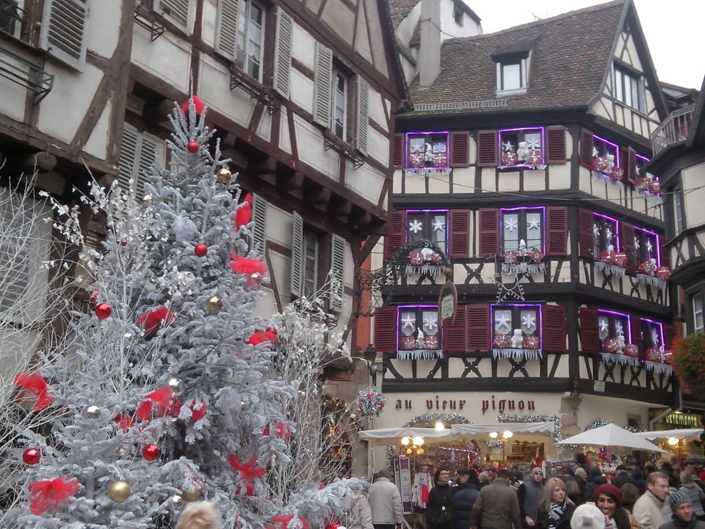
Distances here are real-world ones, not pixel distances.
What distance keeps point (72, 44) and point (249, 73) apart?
14.9 ft

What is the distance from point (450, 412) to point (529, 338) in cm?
308

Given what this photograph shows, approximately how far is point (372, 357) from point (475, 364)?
172 inches

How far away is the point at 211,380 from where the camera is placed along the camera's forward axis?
7.82 m

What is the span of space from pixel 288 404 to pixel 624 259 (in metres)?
18.8

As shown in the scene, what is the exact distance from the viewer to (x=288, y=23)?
14500 millimetres

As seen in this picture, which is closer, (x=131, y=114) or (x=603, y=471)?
(x=131, y=114)

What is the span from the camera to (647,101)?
30469mm

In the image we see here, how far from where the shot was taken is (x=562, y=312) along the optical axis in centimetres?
2662

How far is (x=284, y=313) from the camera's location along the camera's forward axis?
36.4 ft

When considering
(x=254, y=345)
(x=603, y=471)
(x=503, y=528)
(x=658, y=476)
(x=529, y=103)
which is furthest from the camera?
(x=529, y=103)

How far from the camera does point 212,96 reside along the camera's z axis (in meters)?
12.6

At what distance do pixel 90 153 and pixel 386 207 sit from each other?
8.19 m

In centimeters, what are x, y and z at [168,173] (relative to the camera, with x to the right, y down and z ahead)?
(-169, -84, 864)

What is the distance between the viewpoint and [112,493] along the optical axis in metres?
6.63

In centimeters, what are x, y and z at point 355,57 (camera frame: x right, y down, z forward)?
(6, -365, 1659)

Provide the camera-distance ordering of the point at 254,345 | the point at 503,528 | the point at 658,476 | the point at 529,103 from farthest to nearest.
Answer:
the point at 529,103 → the point at 503,528 → the point at 658,476 → the point at 254,345

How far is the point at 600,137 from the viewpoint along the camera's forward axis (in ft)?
93.7

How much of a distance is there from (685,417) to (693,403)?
4.35 metres

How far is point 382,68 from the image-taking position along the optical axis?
17641 millimetres

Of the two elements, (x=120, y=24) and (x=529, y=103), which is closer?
(x=120, y=24)

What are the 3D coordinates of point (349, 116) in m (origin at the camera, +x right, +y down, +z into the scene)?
(-0.06, -2.58, 16.36)

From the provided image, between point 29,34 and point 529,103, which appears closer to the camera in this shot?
point 29,34
